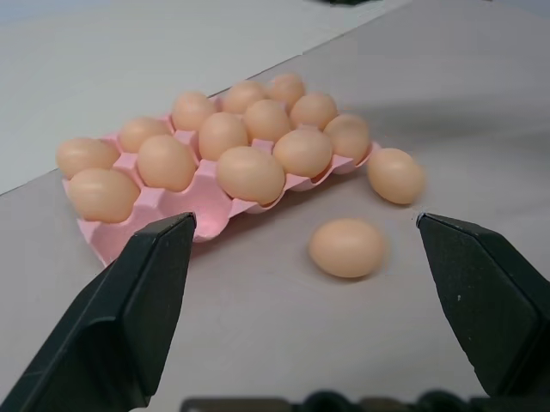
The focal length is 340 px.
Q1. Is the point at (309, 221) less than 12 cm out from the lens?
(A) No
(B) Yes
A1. (A) No

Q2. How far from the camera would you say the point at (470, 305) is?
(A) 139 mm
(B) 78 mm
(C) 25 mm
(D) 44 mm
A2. (B) 78 mm

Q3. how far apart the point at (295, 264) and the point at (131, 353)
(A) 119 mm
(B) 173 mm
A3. (B) 173 mm

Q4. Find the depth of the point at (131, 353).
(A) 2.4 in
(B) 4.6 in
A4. (A) 2.4 in

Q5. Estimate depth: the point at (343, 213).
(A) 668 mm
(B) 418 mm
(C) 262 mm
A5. (C) 262 mm

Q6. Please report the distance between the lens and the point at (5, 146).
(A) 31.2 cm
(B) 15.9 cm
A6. (A) 31.2 cm

